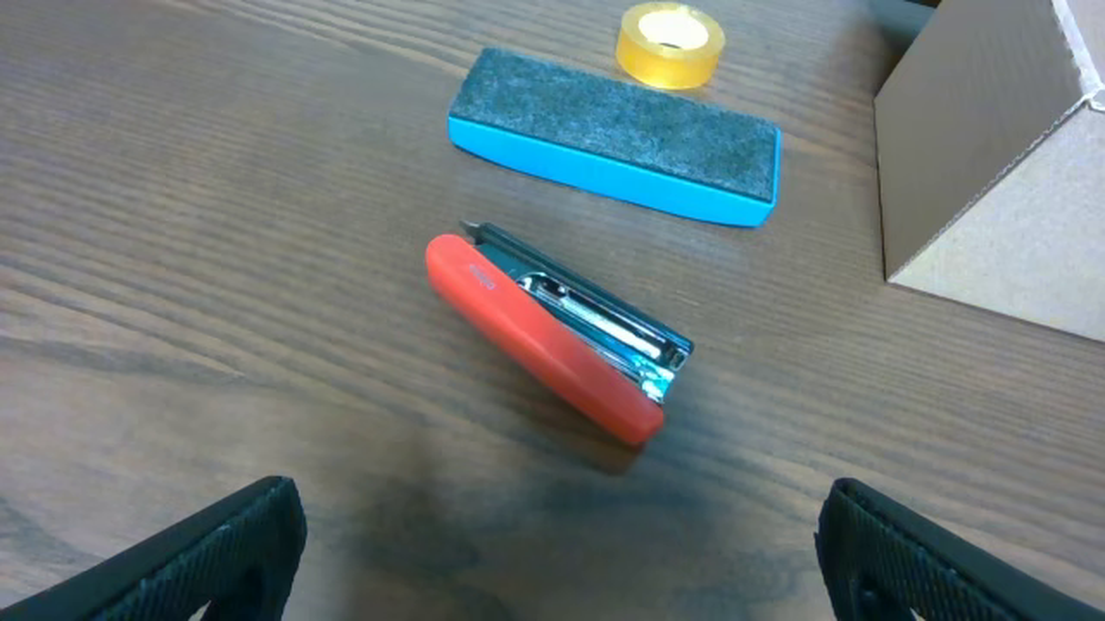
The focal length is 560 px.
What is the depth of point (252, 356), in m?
0.200
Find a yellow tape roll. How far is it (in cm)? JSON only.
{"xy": [674, 37], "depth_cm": 30.2}
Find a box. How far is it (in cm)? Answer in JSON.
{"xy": [991, 95], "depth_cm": 20.7}
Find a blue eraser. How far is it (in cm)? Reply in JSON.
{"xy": [643, 145], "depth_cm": 23.9}
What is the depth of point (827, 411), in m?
0.212
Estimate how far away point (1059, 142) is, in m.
0.174
